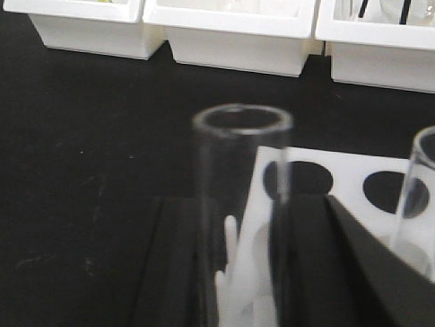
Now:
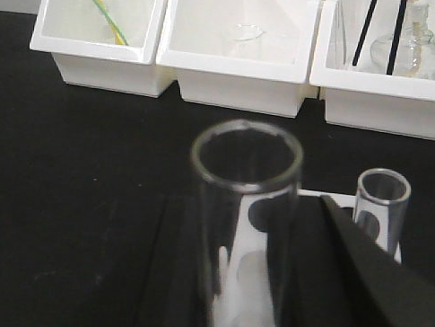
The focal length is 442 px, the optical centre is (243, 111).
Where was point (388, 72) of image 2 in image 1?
[402, 21]
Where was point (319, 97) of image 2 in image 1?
[325, 53]
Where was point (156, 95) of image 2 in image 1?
[146, 57]
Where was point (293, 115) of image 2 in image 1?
[297, 74]
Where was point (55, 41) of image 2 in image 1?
[31, 1]
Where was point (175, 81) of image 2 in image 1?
[165, 41]
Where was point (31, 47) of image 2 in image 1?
[6, 8]
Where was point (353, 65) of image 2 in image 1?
[360, 16]
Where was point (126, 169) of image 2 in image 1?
[116, 140]
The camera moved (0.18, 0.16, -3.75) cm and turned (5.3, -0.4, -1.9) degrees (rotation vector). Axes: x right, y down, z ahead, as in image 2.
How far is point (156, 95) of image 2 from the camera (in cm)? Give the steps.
Match in image 1: (146, 57)
Lens distortion: small
Without the rotation = (146, 57) rotated by (-5.3, 0.4, 1.9) degrees = (151, 95)
Disparity in x = 151 - 156 = -5 px, too small to triangulate
Estimated depth ≈ 50.2 cm
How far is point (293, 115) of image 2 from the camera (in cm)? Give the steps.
Match in image 1: (297, 74)
Lens distortion: small
Without the rotation = (297, 74) rotated by (-5.3, 0.4, 1.9) degrees = (300, 117)
Disparity in x = 300 - 293 = 7 px, too small to triangulate
Estimated depth ≈ 45.4 cm
